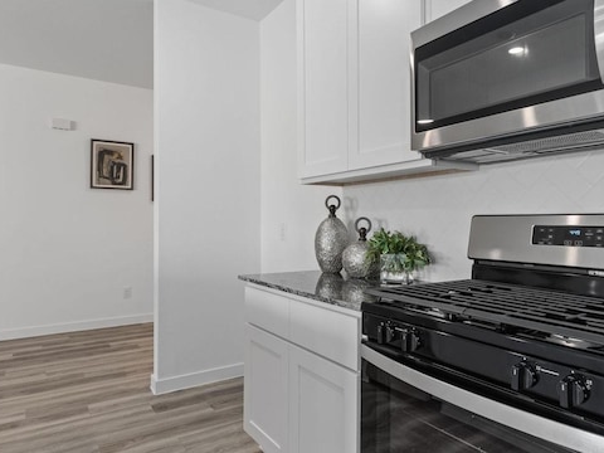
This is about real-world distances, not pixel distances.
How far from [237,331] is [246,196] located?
101 centimetres

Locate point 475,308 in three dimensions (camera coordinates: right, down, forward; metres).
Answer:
(0.43, 0.21, 1.07)

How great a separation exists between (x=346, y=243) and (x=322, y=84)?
0.77 metres

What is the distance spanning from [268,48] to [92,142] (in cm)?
253

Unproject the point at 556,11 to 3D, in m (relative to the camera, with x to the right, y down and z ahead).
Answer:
(0.65, -0.54, 1.07)

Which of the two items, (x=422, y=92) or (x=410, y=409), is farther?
(x=422, y=92)

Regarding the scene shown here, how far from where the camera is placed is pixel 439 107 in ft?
4.65

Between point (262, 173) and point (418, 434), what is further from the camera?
point (262, 173)

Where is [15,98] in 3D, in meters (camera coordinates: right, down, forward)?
(-2.79, -1.25, 4.41)

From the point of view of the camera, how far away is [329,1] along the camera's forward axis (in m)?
1.96

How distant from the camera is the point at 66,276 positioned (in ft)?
15.3

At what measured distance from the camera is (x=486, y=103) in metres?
1.27

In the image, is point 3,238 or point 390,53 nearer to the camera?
point 390,53

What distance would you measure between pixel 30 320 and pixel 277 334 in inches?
147

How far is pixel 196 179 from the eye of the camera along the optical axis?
3.12 meters

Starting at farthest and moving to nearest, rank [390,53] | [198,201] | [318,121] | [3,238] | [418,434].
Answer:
[3,238], [198,201], [318,121], [390,53], [418,434]

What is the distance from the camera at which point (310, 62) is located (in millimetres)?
2118

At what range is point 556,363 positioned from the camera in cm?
80

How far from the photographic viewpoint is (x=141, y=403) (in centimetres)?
280

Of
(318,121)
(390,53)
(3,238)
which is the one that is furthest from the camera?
(3,238)

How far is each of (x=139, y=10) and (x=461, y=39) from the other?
2673 millimetres

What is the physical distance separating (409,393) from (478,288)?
0.45m

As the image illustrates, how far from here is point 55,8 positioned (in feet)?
10.4
